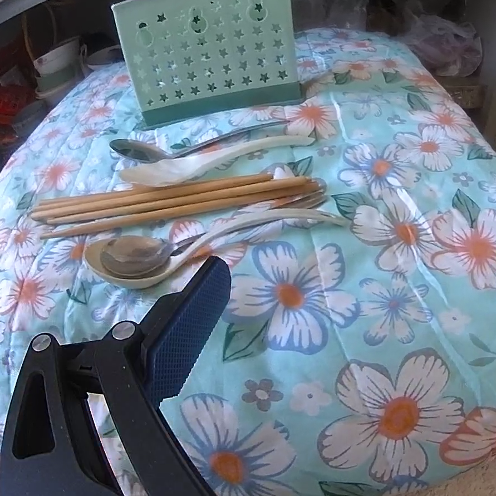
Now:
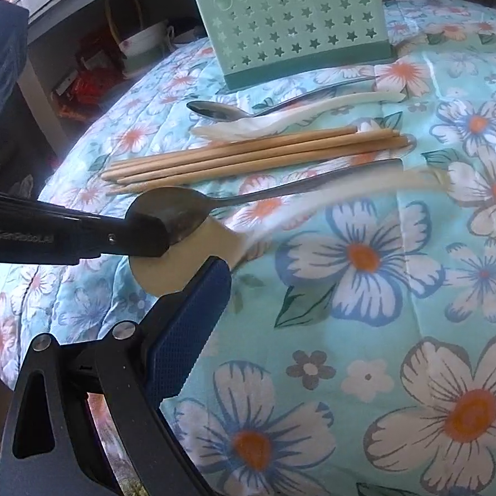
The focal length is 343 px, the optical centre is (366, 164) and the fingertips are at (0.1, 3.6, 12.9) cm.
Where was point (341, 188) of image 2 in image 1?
[263, 234]
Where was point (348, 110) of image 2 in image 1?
[263, 155]
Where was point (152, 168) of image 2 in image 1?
[82, 210]
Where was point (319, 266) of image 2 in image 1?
[253, 305]
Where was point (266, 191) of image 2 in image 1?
[196, 237]
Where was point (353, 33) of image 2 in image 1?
[266, 74]
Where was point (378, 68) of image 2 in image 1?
[289, 110]
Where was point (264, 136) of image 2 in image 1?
[186, 181]
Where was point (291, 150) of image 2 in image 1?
[214, 196]
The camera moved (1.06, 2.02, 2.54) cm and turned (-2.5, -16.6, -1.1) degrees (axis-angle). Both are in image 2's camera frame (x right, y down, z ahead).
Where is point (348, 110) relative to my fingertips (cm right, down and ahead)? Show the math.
Match in image 1: (263, 155)
Lens distortion: small
Corrected for the turn = (263, 155) rotated by (2.5, 16.6, 1.1) degrees = (366, 140)
Disparity in y = 140 − 110 = 30 px
Pixels from centre = 140 − 164 = -24 px
Depth = (focal length × move down − pixels from centre × move ahead) ÷ disparity = (343 × 2.02 − (-24) × 2.54) ÷ 30 = (692.86 − (-60.96)) ÷ 30 = 753.82 ÷ 30 = 25.1 cm
Right of the camera = (x − centre x) × depth ÷ focal length = (348 − 366) × 25.1 ÷ 343 = -1.3 cm
Down from the camera = (y − centre y) × depth ÷ focal length = (110 − 164) × 25.1 ÷ 343 = -4.0 cm
From the fingertips = (right, down, depth) − fingertips = (-1.3, -4.0, 25.1) − (0.1, 3.6, 12.9) = (-1.4, -7.6, 12.2) cm
Is that point where the fingertips would close? no
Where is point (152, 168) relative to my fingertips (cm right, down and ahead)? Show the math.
Match in image 1: (82, 210)
Lens distortion: too large to triangulate
Depth by eye ≈ 24.2 cm
Right of the camera ≈ -17.5 cm
Down from the camera ≈ 0.4 cm
From the fingertips = (right, down, depth) − fingertips = (-17.5, 0.4, 24.2) − (0.1, 3.6, 12.9) = (-17.6, -3.2, 11.3) cm
Is that point where the fingertips would close? no
